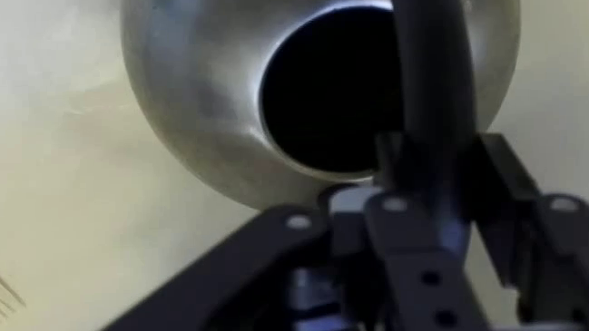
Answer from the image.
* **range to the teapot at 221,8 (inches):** 9.5
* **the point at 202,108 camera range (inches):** 10.2
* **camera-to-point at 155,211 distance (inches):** 16.3
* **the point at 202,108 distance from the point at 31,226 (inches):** 7.5
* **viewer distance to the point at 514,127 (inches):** 17.1
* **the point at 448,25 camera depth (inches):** 6.3
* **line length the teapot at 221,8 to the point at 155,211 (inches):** 7.9
